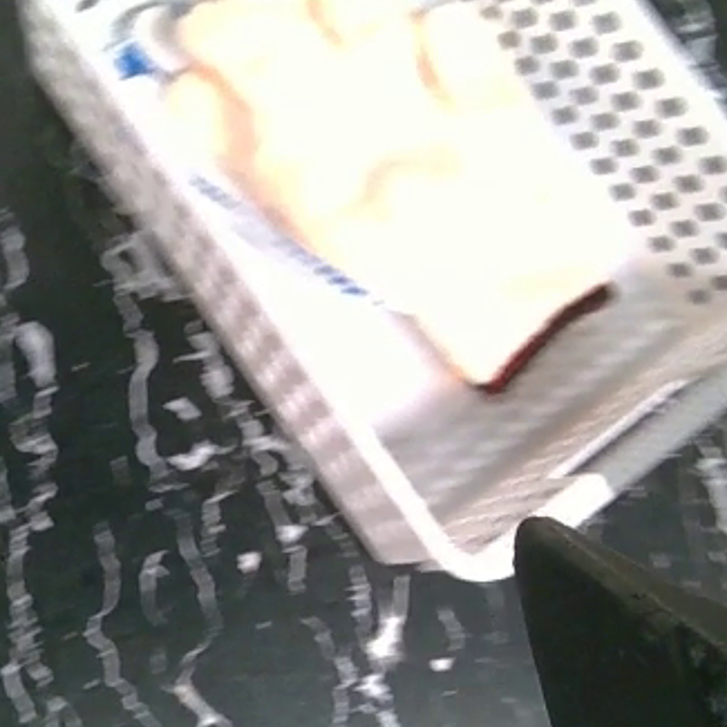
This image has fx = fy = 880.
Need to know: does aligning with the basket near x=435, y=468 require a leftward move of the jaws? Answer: No.
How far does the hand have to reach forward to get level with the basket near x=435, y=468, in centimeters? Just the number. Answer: 14.8
